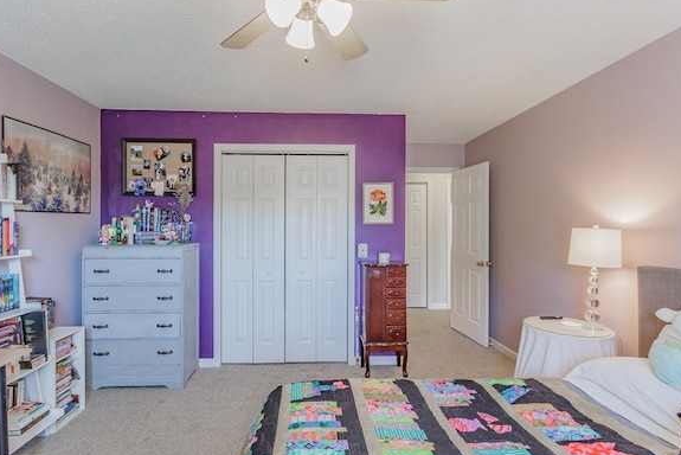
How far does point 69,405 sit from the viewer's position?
8.10 feet

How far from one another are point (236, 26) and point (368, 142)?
1.82m

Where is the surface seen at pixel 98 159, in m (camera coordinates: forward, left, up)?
(3.34, 2.25, 0.63)

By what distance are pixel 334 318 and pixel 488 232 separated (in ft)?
6.35

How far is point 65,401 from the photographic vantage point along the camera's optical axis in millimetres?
2452

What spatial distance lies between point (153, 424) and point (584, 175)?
3.57 meters

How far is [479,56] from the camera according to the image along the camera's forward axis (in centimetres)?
240

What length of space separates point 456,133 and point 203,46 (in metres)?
3.04

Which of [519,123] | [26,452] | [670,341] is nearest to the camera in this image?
[670,341]

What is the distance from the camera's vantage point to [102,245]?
2930 mm

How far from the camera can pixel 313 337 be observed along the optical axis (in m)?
3.57

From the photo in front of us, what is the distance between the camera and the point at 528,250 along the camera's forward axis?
355cm

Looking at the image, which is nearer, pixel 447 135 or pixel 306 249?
pixel 306 249

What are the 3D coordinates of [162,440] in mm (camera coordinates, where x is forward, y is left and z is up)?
(2268, 1116, -1333)

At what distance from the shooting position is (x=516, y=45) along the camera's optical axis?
227 cm

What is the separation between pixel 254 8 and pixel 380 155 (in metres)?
1.98

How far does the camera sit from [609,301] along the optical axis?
8.62 ft

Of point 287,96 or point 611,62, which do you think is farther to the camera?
point 287,96

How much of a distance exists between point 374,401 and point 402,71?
2.13m

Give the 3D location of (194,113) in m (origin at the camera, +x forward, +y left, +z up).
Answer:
(3.46, 1.39, 1.09)

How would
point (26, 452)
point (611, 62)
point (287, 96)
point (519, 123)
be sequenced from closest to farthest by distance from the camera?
point (26, 452) → point (611, 62) → point (287, 96) → point (519, 123)

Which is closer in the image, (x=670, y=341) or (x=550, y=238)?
(x=670, y=341)

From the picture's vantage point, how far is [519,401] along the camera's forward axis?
5.37ft
